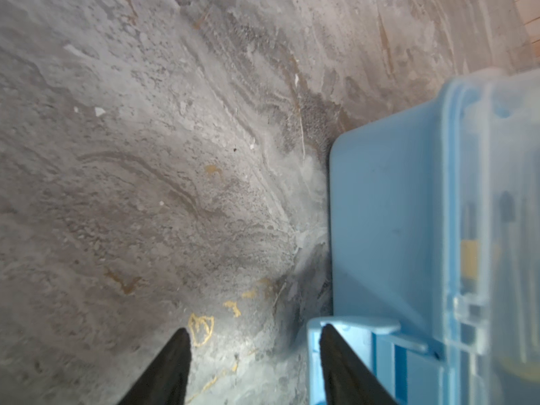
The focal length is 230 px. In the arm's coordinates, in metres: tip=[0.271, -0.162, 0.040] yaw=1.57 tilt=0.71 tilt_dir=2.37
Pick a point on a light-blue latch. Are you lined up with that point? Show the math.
Light-blue latch: pixel (354, 324)
Where the gripper would land, going straight down: (222, 312)
Gap right in the picture ≈ 0.057 m
Gap up in the picture ≈ -0.005 m
Picture right, in the arm's axes = (cos(yaw), sin(yaw)) = (cos(1.57), sin(1.57)) = (0.001, 1.000)
Picture up, in the arm's axes = (-sin(yaw), cos(yaw)) = (-1.000, 0.001)
Move = gap right × picture right + gap up × picture up = 0.057 × (0.001, 1.000) + (-0.005) × (-1.000, 0.001) = (0.005, 0.057) m
Target = tip + move = (0.271, -0.162) + (0.005, 0.057) = (0.276, -0.105) m
Length of the move = √(0.005² + 0.057²) = 0.057 m
Lined up (within 0.02 m)? 0.057 ≥ 0.02, so no
